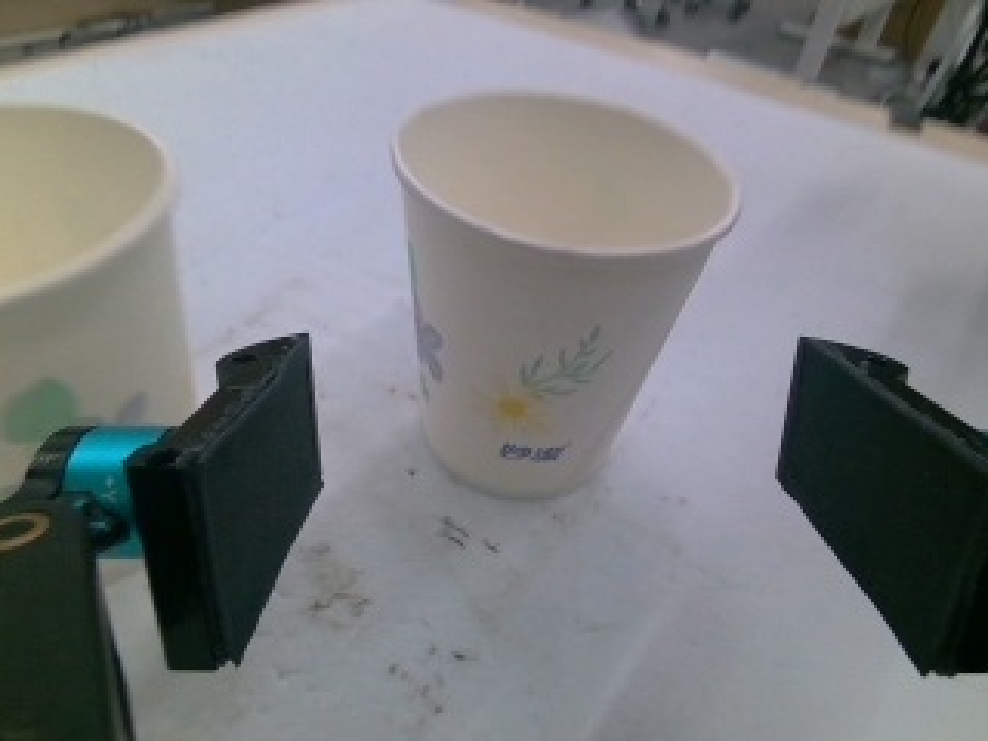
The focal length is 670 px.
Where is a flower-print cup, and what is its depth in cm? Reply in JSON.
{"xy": [569, 205], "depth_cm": 16.8}
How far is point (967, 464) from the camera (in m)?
0.067
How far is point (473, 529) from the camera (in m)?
0.165
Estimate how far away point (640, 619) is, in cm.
15.1
